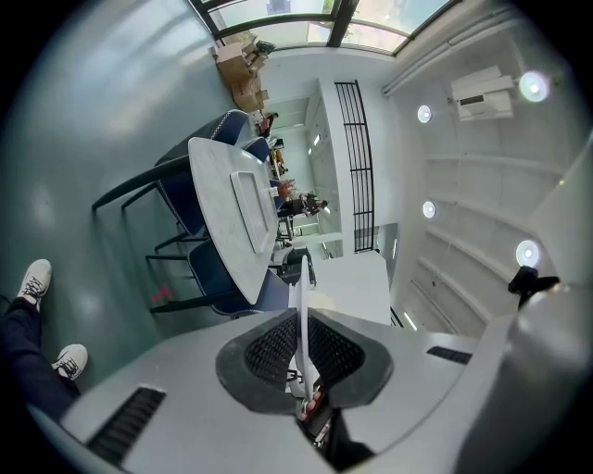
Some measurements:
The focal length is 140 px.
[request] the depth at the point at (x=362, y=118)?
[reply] 3.35 m.
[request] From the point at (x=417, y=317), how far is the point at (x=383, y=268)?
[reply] 3.17 m.
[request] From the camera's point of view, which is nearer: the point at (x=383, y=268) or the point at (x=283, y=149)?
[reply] The point at (x=383, y=268).
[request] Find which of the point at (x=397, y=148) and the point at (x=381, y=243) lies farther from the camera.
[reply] The point at (x=381, y=243).
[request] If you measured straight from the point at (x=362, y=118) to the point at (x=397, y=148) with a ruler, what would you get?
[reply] 1.48 m.
